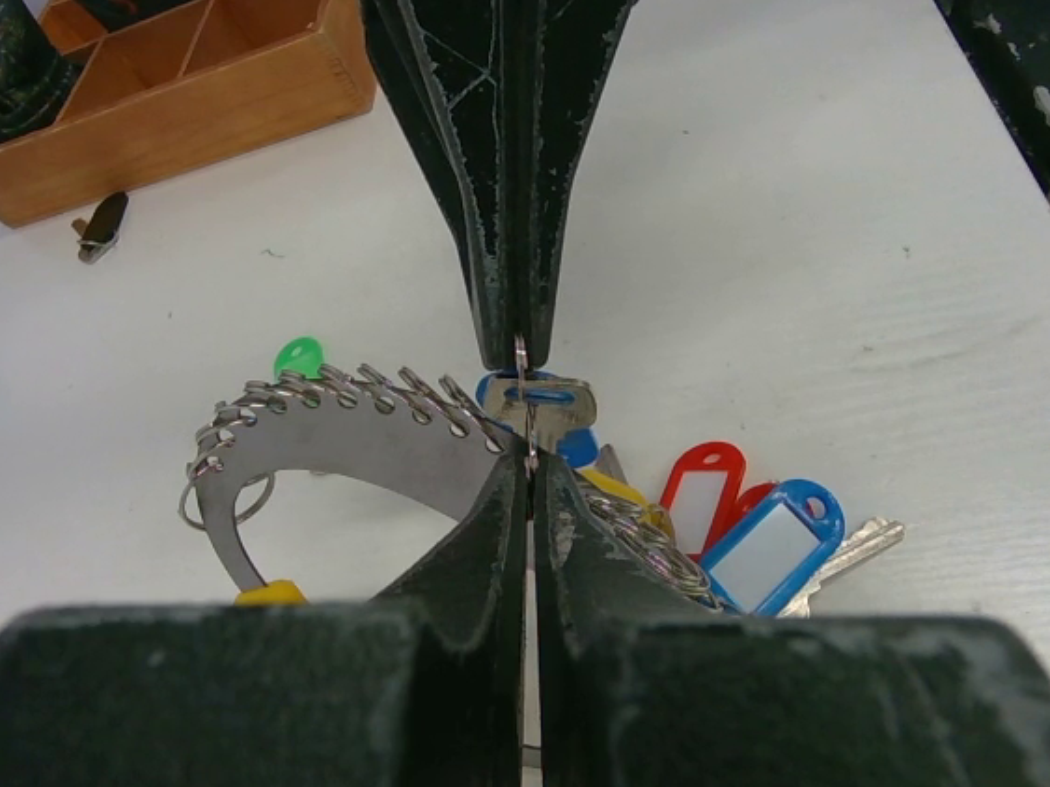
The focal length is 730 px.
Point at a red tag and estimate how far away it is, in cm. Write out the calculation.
Location: (705, 480)
Endpoints: (669, 483), (731, 508)
Apparent span = sqrt((731 - 669)^2 + (508 - 483)^2) = 67 px
Real span: about 2.0 cm
Distance = focal length * real span / apparent span = 730 * 2.0 / 67 = 21.8 cm
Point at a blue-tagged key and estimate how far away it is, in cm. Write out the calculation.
Location: (784, 539)
Endpoints: (747, 516), (809, 578)
Apparent span = sqrt((809 - 747)^2 + (578 - 516)^2) = 88 px
Real span: about 2.1 cm
Distance = focal length * real span / apparent span = 730 * 2.1 / 88 = 17.4 cm
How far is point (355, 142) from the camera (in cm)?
37.7
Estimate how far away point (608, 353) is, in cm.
25.3
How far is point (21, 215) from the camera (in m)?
0.442
